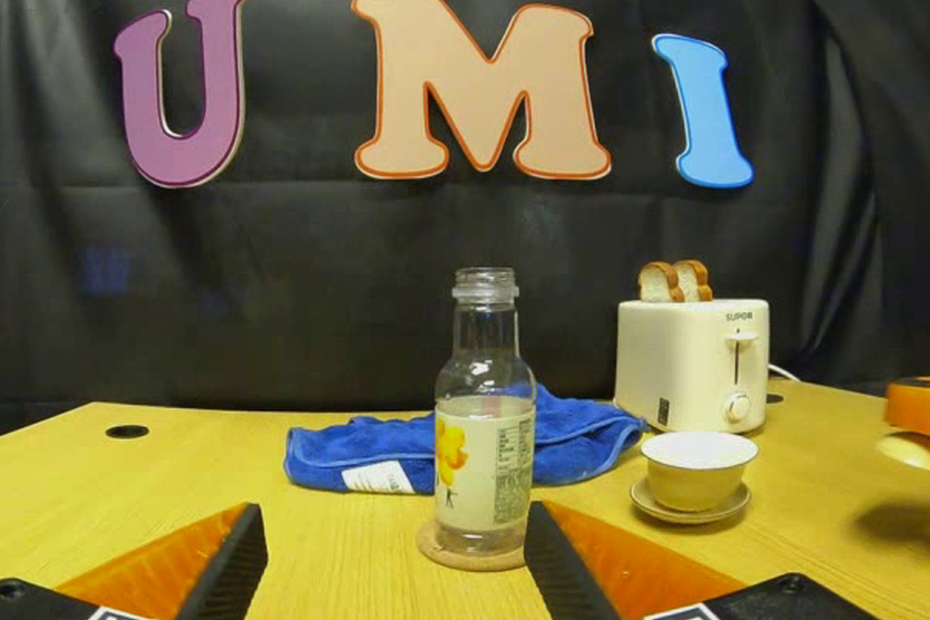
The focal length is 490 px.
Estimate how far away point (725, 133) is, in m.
0.603
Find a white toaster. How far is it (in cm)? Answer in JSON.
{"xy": [686, 342], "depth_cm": 43.0}
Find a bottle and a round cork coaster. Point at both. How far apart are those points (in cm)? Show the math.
Bottle: at (488, 376), depth: about 26.4 cm
Round cork coaster: at (501, 562), depth: about 24.9 cm
Offset across the image: about 12.9 cm
Depth offset = 26.4 - 24.9 = 1.5 cm
Distance = sqrt(offset across the image^2 + depth offset^2) = sqrt(12.9^2 + 1.5^2) = 13.0 cm
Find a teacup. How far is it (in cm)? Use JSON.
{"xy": [694, 458], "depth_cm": 27.6}
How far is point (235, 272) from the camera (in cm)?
61.4
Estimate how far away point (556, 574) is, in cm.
10.5
